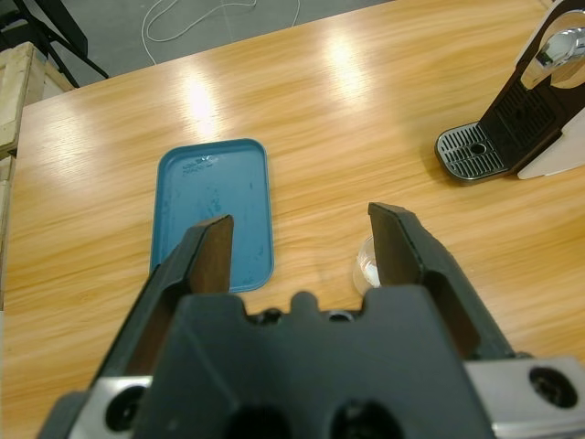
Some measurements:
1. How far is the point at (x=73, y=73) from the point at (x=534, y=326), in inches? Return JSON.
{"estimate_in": 89.6}
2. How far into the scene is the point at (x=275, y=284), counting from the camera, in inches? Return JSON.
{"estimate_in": 14.2}
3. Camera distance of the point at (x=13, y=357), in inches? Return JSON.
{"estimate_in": 14.1}
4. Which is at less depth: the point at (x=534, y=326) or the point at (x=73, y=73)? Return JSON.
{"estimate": "point at (x=534, y=326)"}
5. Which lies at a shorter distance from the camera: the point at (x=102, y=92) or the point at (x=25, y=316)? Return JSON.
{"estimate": "point at (x=25, y=316)"}
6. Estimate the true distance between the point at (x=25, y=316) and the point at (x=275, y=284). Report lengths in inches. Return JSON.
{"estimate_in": 14.3}
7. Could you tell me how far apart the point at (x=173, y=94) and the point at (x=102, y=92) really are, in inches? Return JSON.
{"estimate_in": 5.7}
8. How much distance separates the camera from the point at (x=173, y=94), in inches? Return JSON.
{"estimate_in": 19.0}
